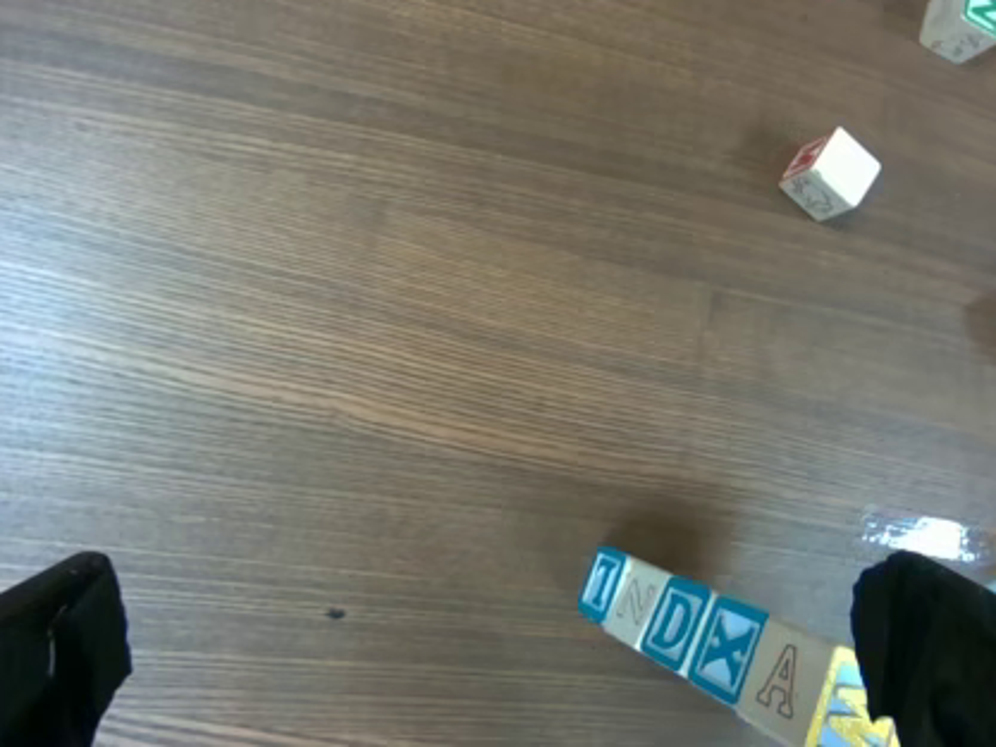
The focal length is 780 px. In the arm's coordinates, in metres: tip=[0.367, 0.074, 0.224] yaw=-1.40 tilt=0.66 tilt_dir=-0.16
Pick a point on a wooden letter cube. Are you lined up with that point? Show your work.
Wooden letter cube: at (832, 170)
Spot straight below the gripper: (358, 490)
Error right in the picture ≈ 0.217 m
Error up in the picture ≈ 0.151 m
Picture right, in the arm's axes = (cos(yaw), sin(yaw)) = (cos(-1.40), sin(-1.40)) = (0.170, -0.985)
Picture up, in the arm's axes = (-sin(yaw), cos(yaw)) = (0.985, 0.170)
Move = error right × picture right + error up × picture up = 0.217 × (0.170, -0.985) + 0.151 × (0.985, 0.170) = (0.186, -0.188) m
Target = tip + move = (0.367, 0.074) + (0.186, -0.188) = (0.553, -0.114) m
Distance to move = √(0.186² + (-0.188)²) = 0.264 m
Lined up (within 0.02 m)? 0.264 ≥ 0.02, so no
